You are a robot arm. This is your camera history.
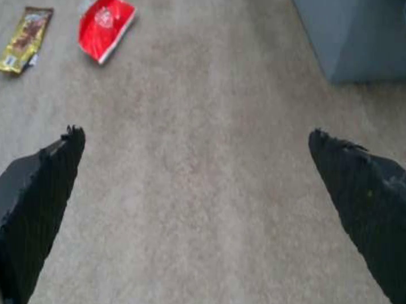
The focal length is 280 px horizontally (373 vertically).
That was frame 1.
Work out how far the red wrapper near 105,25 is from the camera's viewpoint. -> 589 millimetres.
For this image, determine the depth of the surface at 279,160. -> 462 millimetres.
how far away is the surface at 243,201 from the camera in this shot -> 428 millimetres.
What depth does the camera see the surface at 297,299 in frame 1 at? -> 365 millimetres.
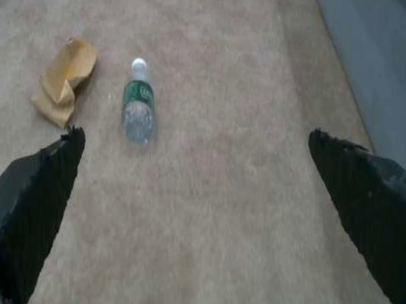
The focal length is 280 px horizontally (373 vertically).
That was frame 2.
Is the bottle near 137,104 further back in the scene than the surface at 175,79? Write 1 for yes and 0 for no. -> 0
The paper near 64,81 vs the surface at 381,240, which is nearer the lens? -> The surface at 381,240.
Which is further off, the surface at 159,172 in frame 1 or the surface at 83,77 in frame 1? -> The surface at 83,77 in frame 1.
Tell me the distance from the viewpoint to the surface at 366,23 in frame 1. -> 448 millimetres.
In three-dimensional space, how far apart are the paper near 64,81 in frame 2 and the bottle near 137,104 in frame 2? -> 152 millimetres.
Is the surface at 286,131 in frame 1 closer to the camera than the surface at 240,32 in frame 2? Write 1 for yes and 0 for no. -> 1
